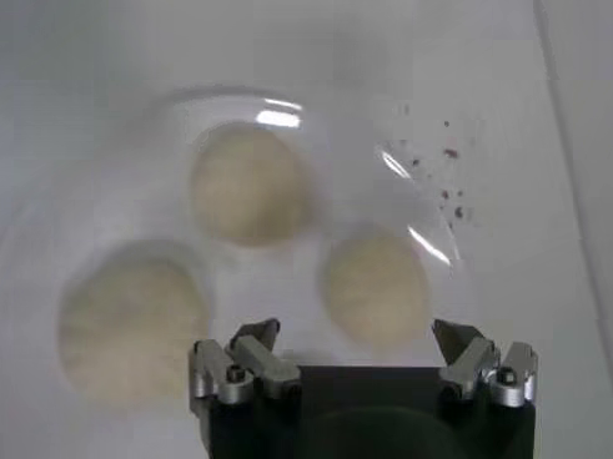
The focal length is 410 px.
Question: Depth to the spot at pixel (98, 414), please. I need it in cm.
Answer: 25.6cm

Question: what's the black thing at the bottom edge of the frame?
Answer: robot gripper

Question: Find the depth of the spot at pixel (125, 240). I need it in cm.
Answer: 27.4cm

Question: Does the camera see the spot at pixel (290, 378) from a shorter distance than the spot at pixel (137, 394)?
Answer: yes

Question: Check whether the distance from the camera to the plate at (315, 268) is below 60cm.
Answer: yes

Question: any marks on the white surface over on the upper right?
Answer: Yes, there's a scatter of small dark reddish-brown specks.

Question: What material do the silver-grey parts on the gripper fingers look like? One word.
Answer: metal

